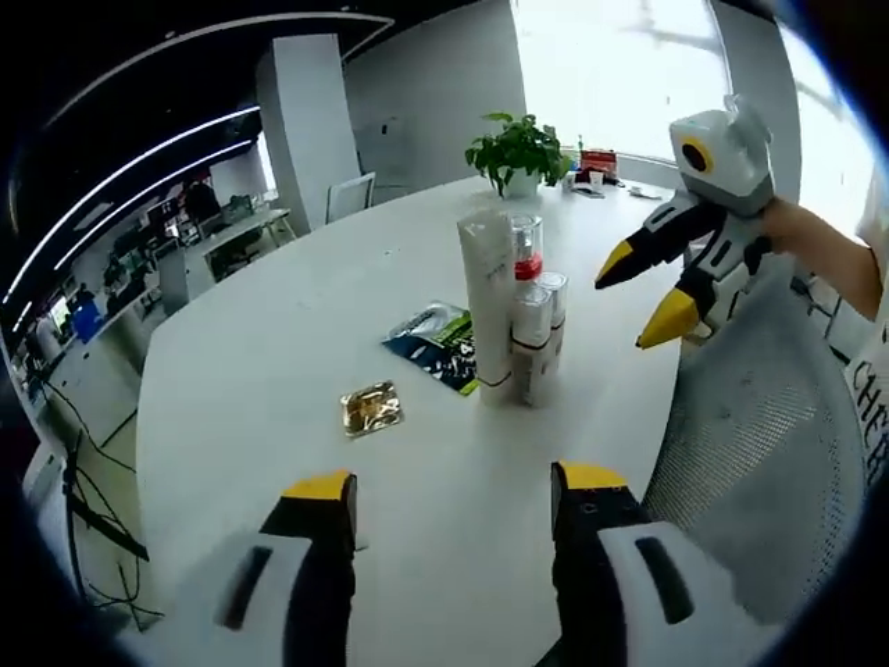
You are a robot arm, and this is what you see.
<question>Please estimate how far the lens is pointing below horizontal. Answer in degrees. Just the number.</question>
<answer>37</answer>
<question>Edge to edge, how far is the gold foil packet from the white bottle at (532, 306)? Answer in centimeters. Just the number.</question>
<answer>11.5</answer>
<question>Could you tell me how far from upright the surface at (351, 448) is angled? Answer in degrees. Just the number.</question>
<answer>90</answer>
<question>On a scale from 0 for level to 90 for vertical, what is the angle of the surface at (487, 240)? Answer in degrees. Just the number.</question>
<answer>82</answer>
